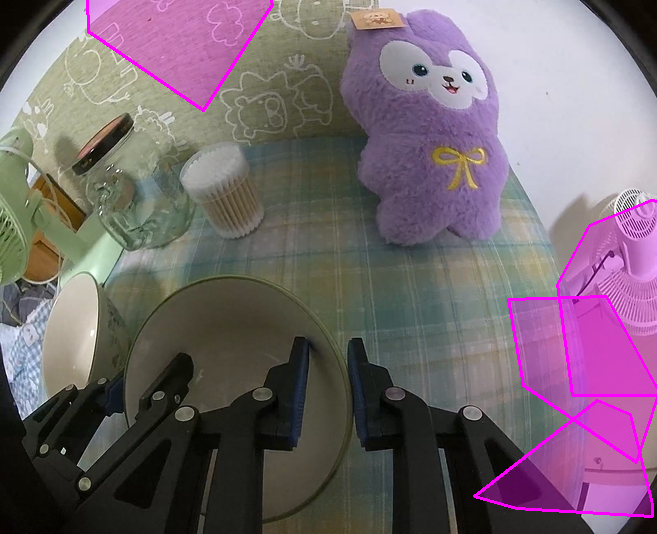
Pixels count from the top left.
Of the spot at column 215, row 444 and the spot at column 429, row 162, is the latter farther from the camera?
yes

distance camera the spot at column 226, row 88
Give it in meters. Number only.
0.198

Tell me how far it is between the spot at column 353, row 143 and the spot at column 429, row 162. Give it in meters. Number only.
0.147

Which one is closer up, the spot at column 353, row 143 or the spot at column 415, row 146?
spot at column 415, row 146

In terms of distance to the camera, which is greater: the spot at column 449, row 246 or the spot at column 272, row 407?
spot at column 449, row 246

